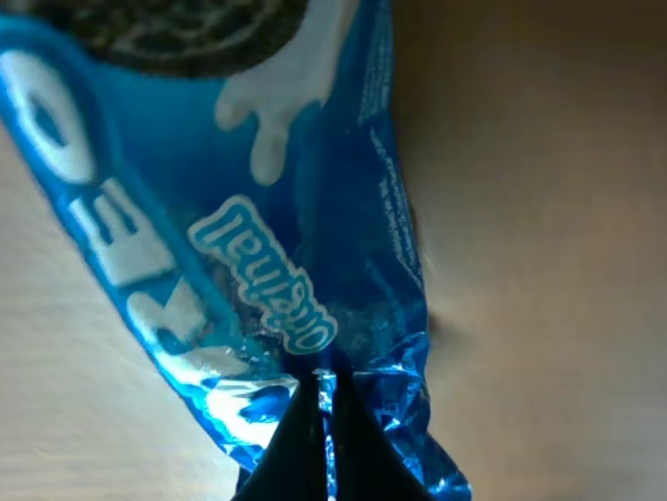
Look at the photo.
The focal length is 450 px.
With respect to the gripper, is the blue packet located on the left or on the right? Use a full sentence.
Compared with the jaws, the blue packet is off to the left.
